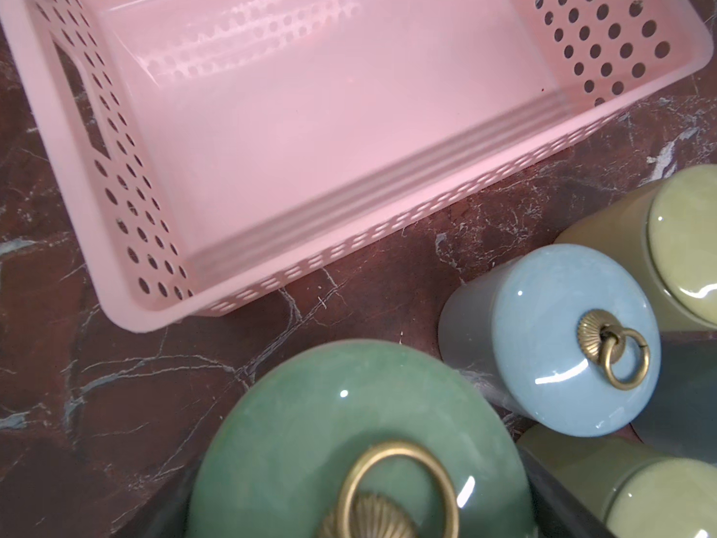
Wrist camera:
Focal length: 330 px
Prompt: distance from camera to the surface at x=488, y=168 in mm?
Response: 159

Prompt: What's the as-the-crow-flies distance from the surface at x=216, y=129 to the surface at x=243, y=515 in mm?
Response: 237

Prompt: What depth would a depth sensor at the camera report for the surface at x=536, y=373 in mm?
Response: 138

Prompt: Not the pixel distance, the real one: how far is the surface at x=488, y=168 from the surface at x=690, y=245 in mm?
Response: 101

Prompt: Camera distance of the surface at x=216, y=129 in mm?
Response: 238

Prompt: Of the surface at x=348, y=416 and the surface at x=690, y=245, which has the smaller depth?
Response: surface at x=348, y=416

